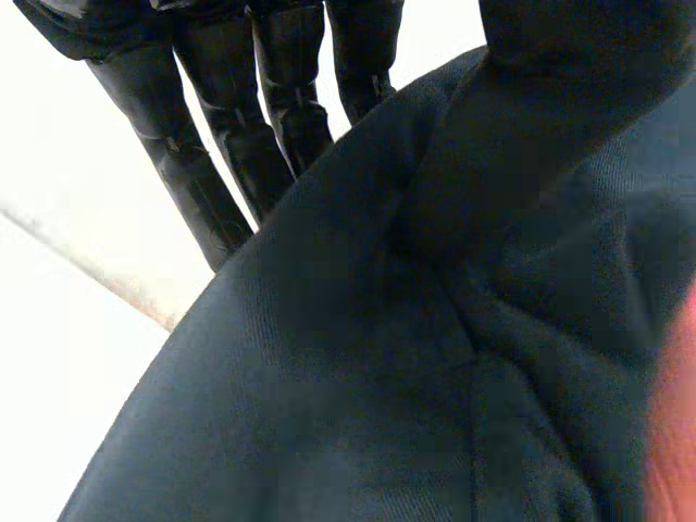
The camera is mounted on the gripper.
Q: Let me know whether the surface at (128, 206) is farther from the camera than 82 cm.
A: no
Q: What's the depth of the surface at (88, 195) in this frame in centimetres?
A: approx. 48.0 cm
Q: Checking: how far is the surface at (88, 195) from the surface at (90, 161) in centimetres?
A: approx. 3.8 cm
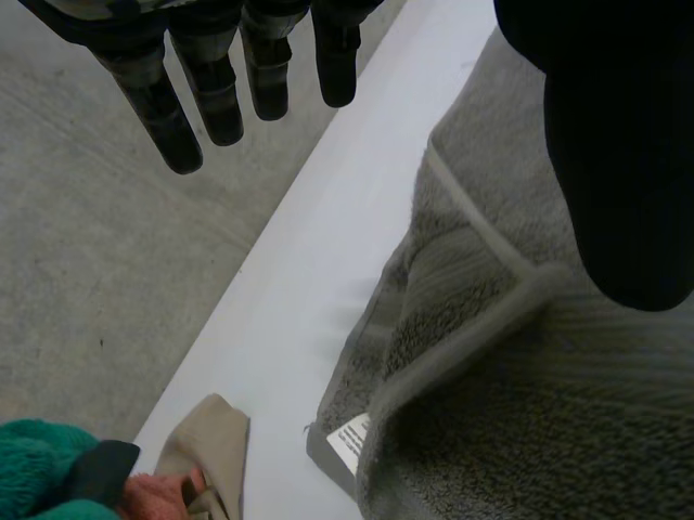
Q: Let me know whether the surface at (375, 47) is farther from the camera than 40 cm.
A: yes
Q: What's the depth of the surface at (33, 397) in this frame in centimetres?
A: approx. 49.5 cm
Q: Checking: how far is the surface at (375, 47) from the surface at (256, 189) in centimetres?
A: approx. 35.8 cm
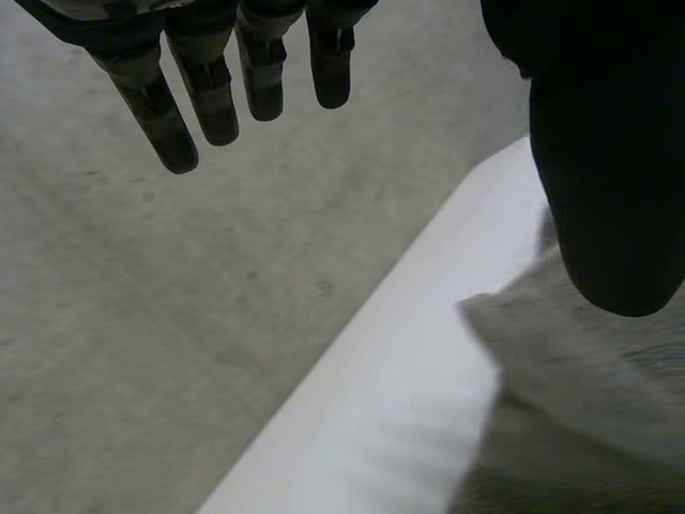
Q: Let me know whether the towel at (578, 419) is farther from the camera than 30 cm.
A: no
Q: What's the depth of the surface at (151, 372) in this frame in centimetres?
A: approx. 55.9 cm
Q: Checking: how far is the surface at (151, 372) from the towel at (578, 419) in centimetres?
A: approx. 51.3 cm
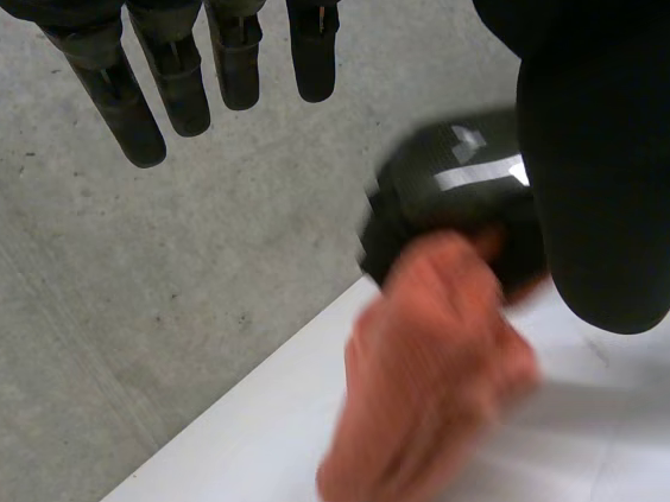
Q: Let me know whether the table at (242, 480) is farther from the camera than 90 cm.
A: no
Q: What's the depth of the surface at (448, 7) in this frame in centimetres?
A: approx. 125.3 cm
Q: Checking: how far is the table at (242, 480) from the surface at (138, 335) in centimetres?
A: approx. 28.4 cm
